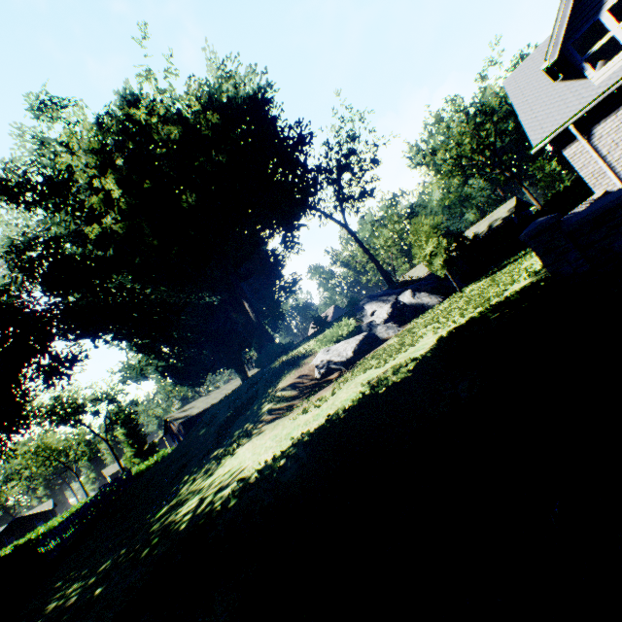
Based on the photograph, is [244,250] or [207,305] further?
[207,305]

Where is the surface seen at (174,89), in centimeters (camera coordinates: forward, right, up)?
(2197, -965, 1562)

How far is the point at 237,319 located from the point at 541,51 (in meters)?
29.5

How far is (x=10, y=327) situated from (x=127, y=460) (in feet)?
154

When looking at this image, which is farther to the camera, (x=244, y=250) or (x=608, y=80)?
(x=244, y=250)

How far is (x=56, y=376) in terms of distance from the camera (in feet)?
93.7

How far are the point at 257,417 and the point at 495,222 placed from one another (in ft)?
137

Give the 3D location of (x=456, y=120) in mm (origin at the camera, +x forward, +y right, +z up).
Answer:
(78062, 36470, 47691)

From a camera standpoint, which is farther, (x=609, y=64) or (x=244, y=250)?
(x=244, y=250)

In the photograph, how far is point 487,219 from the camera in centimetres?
4428

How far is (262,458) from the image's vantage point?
729cm

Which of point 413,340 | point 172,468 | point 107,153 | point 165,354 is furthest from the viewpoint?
point 165,354

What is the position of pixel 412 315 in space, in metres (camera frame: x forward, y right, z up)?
(19.08, 6.23, -0.27)

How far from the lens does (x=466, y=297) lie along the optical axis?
42.1 ft

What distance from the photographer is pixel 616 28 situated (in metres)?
9.60

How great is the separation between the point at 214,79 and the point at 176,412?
45.8 metres

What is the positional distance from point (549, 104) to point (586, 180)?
3.40m

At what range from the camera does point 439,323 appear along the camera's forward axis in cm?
980

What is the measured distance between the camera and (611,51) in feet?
49.1

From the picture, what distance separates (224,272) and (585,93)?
1172 inches

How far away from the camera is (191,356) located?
1688 inches

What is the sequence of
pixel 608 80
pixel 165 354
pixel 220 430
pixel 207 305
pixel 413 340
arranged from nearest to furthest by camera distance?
pixel 413 340 → pixel 608 80 → pixel 220 430 → pixel 207 305 → pixel 165 354

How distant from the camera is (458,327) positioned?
6.50 metres
